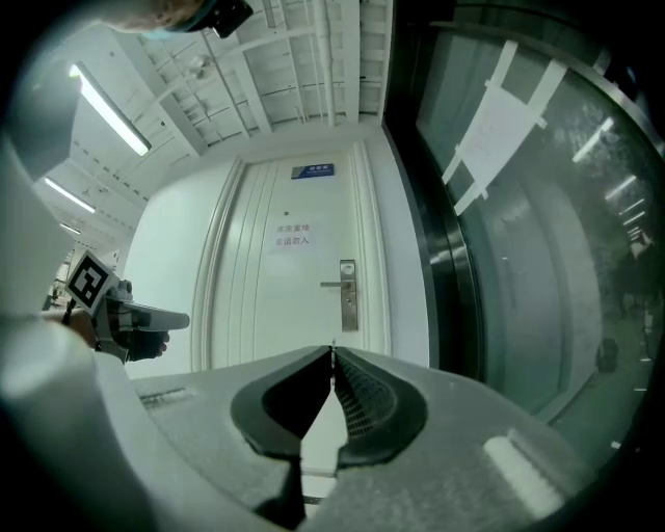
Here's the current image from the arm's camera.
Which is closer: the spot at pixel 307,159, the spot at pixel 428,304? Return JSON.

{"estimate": "spot at pixel 428,304"}

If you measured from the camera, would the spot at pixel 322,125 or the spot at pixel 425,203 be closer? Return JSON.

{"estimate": "spot at pixel 425,203"}

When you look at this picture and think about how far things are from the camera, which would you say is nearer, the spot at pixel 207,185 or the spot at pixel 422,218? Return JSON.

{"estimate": "spot at pixel 422,218"}

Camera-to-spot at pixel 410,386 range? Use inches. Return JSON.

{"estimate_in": 2.1}

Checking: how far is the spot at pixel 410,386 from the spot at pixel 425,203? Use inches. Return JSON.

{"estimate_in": 34.0}

